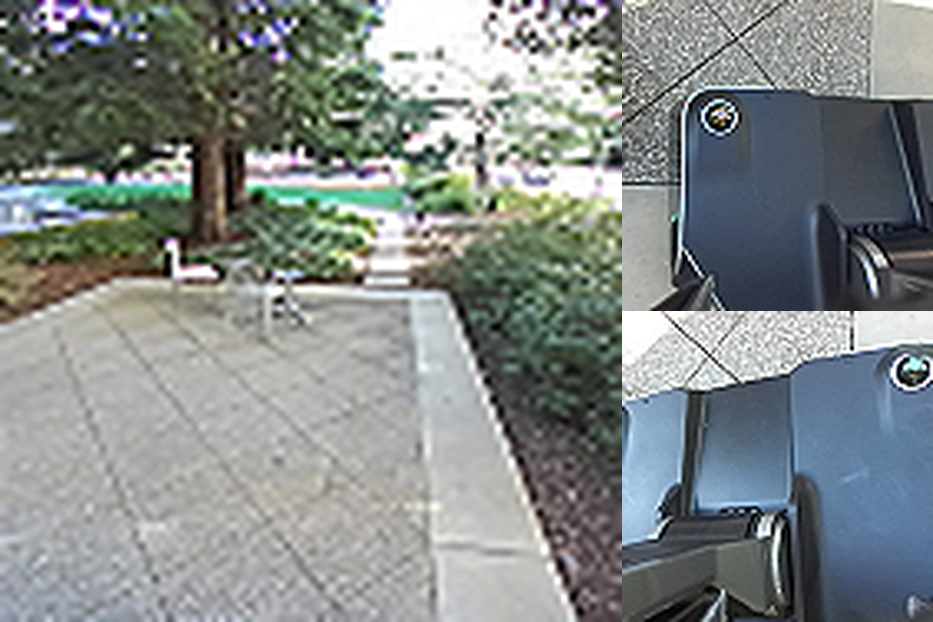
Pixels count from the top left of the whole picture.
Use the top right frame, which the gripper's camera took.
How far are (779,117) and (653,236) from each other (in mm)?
412

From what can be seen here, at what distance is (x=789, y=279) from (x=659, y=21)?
65.4 centimetres

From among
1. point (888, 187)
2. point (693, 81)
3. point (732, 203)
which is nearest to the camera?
point (732, 203)

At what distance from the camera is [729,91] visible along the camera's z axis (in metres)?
0.479

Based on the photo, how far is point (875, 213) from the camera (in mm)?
543

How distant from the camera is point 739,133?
18.57 inches

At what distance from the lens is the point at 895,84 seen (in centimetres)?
92.9

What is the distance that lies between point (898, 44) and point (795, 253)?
2.489 ft

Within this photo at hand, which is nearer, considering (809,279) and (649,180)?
(809,279)

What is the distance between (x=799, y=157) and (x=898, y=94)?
0.573 metres

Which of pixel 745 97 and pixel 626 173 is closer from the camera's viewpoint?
pixel 745 97

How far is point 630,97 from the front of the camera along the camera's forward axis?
672mm

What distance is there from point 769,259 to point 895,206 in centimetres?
25.7

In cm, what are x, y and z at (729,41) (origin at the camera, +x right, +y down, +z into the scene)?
(-12.4, -29.5, 76.7)

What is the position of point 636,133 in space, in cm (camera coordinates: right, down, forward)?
(-32.3, -5.0, 66.8)

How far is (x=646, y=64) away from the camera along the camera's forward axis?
694 mm

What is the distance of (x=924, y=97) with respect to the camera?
3.147ft

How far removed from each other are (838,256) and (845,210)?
0.102 m

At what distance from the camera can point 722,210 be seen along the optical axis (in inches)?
17.49

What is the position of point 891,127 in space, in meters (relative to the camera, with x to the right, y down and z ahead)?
(0.224, -0.056, 0.612)

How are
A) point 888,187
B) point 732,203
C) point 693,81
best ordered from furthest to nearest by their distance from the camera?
1. point 693,81
2. point 888,187
3. point 732,203

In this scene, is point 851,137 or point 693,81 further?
point 693,81

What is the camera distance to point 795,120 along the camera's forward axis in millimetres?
508
